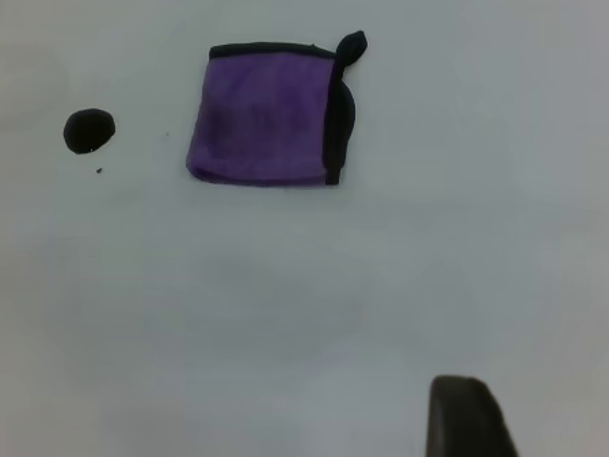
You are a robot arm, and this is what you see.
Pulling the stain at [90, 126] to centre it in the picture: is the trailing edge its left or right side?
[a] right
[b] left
b
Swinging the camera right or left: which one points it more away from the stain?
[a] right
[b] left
a
